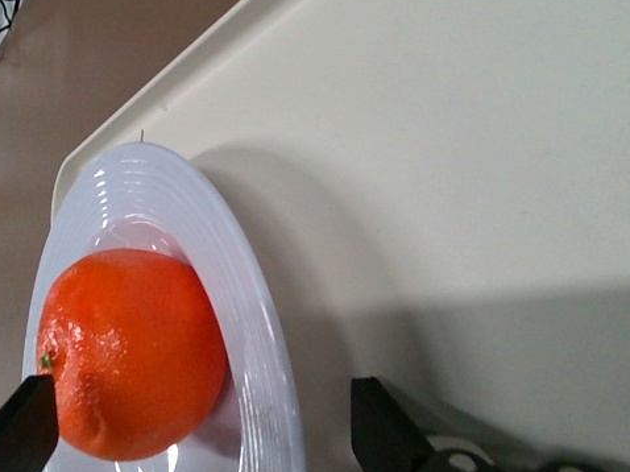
how should u move the fingers to reach the tray at x=476, y=141 (side, height, depth)
I need it in centimeters.

6.9 cm to the right, 7.7 cm up and 2.8 cm back

